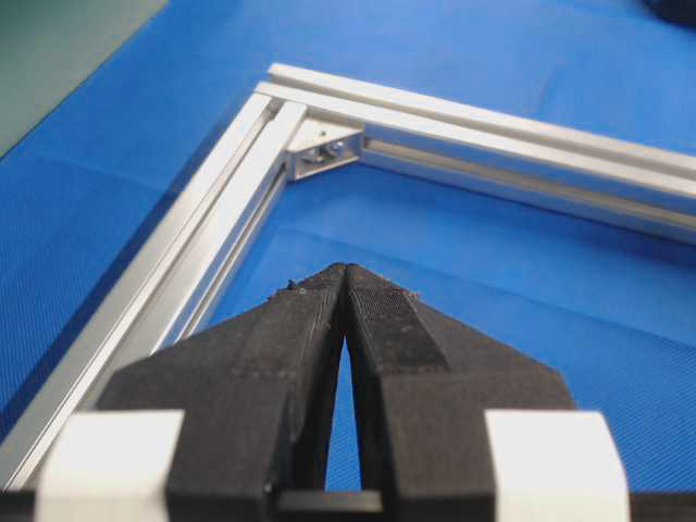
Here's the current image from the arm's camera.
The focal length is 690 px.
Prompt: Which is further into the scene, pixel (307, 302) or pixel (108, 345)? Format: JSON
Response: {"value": "pixel (108, 345)"}

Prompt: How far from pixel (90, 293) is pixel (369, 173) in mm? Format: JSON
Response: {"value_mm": 142}

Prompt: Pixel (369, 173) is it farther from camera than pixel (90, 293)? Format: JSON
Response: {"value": true}

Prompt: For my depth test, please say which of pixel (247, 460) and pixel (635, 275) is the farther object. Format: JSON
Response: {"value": "pixel (635, 275)"}

